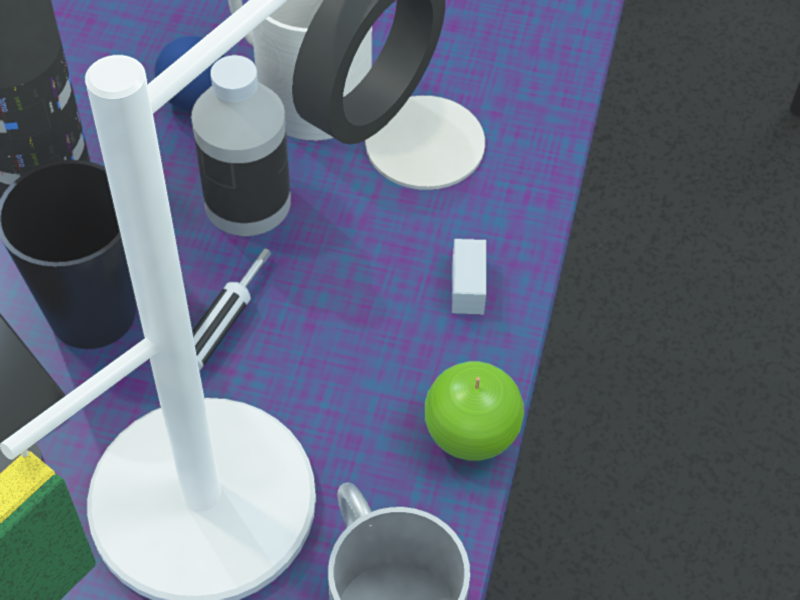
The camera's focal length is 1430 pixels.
* **farther-by the coaster at x=428, y=144 vs the mug at x=395, y=554:** 21 cm.
* **distance between the cup at x=66, y=230 and the bottle at x=242, y=150:** 13 cm.
* **farthest of the cup at x=66, y=230 and the point at x=596, y=326:** The point at x=596, y=326.
* **the bottle at x=242, y=150 range from camera:** 96 cm.
